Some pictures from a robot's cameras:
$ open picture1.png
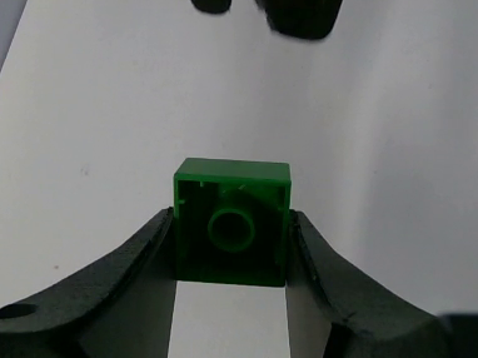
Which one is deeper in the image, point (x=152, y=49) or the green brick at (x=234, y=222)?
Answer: Point (x=152, y=49).
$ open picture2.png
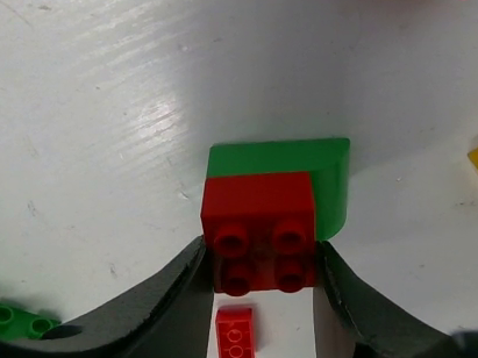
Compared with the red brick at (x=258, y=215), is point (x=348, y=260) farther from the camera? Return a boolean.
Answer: True
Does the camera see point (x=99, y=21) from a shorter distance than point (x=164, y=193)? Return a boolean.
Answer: True
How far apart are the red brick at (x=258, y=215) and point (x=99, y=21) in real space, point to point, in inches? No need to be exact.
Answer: Approx. 3 inches.
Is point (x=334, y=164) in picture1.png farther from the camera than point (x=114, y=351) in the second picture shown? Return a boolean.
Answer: True
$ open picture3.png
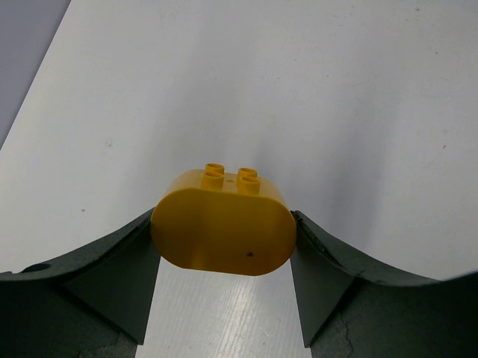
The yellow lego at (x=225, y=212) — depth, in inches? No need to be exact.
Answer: Approx. 5 inches.
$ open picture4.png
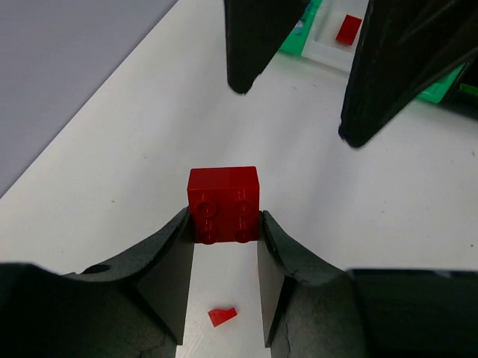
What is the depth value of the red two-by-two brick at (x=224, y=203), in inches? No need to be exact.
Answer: Approx. 5 inches.
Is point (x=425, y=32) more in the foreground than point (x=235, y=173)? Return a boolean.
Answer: True
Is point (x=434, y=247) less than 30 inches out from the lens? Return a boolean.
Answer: True
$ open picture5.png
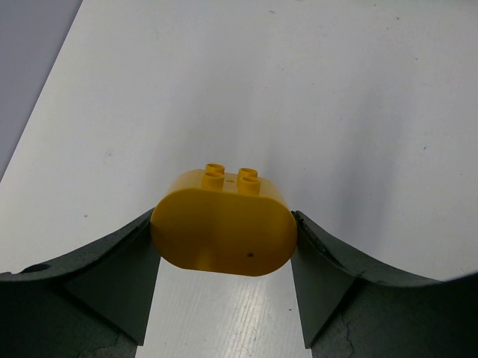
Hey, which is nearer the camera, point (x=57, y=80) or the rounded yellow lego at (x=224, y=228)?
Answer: The rounded yellow lego at (x=224, y=228).
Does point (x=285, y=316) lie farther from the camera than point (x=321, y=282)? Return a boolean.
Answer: True
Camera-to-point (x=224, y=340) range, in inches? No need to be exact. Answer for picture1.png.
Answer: Approx. 13 inches.
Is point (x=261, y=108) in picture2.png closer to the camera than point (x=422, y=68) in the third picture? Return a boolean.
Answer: True
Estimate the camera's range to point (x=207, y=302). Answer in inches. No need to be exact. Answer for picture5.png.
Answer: Approx. 12 inches.
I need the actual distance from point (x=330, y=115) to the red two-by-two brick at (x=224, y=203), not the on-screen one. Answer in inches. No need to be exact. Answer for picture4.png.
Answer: Approx. 16 inches.
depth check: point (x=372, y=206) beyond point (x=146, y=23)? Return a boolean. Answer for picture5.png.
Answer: False
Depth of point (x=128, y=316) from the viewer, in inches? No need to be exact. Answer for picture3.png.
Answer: Approx. 4 inches.
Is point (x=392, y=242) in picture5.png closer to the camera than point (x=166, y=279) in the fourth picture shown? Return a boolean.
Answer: False
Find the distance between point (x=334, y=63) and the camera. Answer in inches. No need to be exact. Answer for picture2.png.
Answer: Approx. 5 inches.
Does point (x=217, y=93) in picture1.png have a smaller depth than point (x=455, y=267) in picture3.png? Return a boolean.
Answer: False
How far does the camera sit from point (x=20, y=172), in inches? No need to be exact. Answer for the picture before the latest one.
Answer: Approx. 17 inches.
